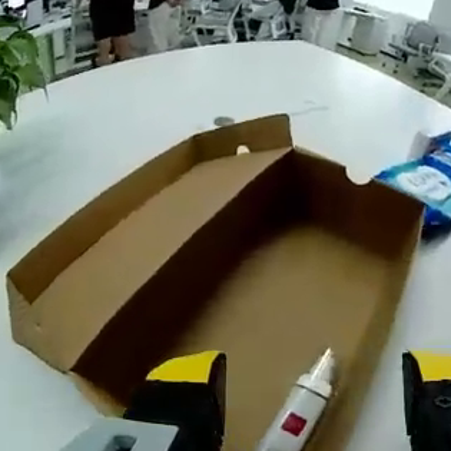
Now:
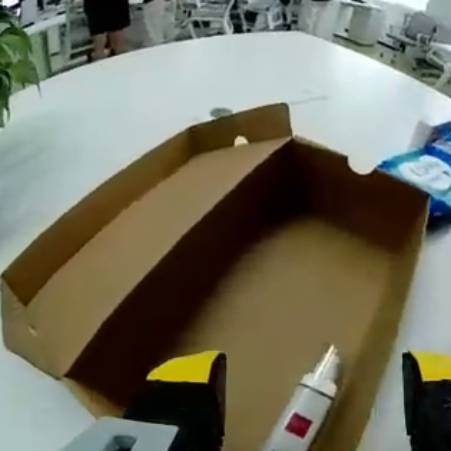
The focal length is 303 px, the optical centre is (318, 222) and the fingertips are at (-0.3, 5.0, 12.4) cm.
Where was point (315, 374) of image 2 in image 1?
[311, 376]
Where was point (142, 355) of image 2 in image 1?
[144, 354]
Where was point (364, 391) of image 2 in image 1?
[357, 393]
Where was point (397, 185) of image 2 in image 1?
[394, 195]
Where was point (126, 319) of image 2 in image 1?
[129, 320]
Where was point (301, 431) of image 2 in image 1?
[296, 430]
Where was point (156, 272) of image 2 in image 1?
[159, 276]
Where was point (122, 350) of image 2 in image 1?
[125, 349]
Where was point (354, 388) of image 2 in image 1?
[348, 390]
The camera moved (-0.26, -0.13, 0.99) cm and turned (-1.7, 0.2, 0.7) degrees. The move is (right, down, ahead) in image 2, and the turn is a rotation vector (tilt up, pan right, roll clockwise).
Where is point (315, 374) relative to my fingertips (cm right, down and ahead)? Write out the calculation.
Same point in image 1: (311, 376)
Lens distortion: too large to triangulate
Depth by eye: about 20.2 cm
Right of the camera: about -0.2 cm
Down from the camera: about 11.1 cm
Offset = (right, down, depth) - fingertips = (-0.2, 11.1, 20.2) - (-0.3, 5.0, 12.4) = (0.1, 6.1, 7.8) cm
If I closed now, would that point be between the fingertips? no
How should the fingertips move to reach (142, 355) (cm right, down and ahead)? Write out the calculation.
Same point in image 1: (144, 354)
Lens distortion: too large to triangulate
Depth by eye: about 18.5 cm
Right of the camera: about -13.3 cm
Down from the camera: about 10.1 cm
Offset = (right, down, depth) - fingertips = (-13.3, 10.1, 18.5) - (-0.3, 5.0, 12.4) = (-13.0, 5.1, 6.1) cm
If I closed now, would that point be between the fingertips? no
